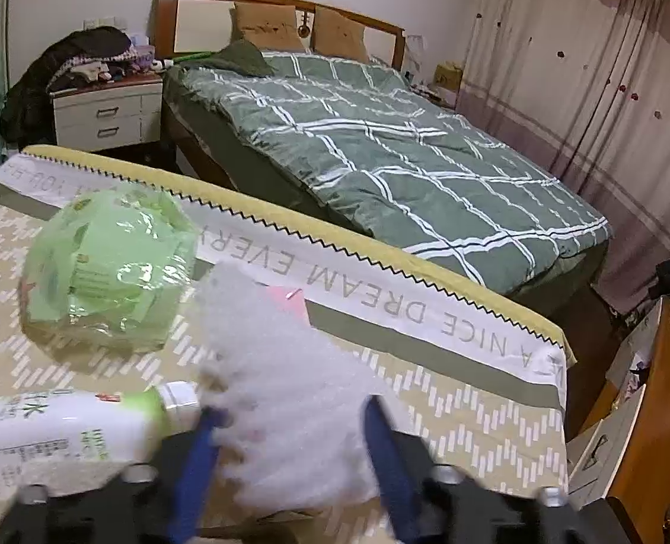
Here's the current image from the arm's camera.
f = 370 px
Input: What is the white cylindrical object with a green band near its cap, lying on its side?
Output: It is a plastic bottle with a printed label.
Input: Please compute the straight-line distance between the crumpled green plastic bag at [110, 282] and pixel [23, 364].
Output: 3.3 inches
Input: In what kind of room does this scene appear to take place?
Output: The scene appears to take place in a bedroom.
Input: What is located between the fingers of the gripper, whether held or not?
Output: A fluffy white material
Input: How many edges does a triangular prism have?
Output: Nine edges
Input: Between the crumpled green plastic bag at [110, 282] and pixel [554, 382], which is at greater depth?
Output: pixel [554, 382]
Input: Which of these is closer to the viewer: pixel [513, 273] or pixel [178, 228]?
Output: It looks like pixel [178, 228] is nearer.
